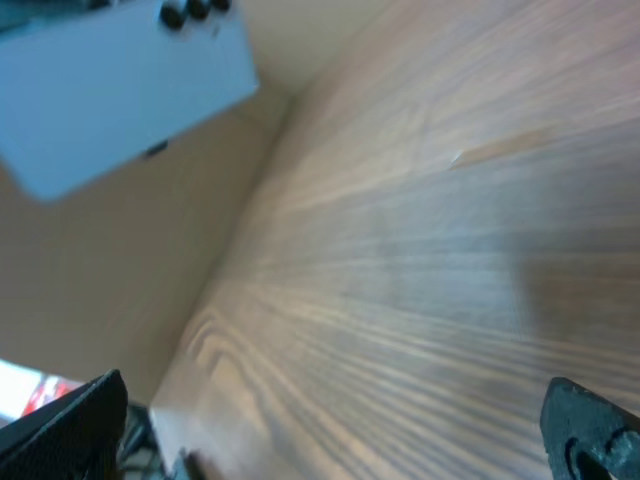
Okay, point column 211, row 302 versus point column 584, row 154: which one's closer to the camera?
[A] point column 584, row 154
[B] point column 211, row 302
A
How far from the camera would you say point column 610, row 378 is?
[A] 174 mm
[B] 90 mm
A
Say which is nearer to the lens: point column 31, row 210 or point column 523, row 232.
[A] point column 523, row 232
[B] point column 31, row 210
A
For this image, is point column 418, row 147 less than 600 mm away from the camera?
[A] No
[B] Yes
B
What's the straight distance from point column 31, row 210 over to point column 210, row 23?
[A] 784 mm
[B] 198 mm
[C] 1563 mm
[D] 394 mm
A
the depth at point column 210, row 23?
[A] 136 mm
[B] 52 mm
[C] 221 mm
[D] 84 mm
C
